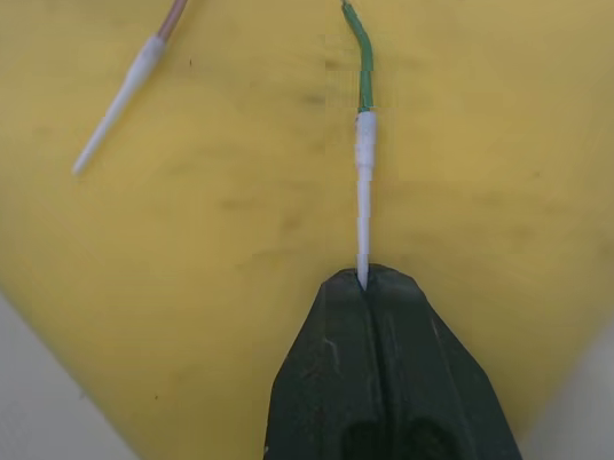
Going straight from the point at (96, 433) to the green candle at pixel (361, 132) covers 9.1cm.
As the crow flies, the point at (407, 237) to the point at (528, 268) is 2.8cm.
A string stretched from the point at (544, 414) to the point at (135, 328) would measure 8.9cm.
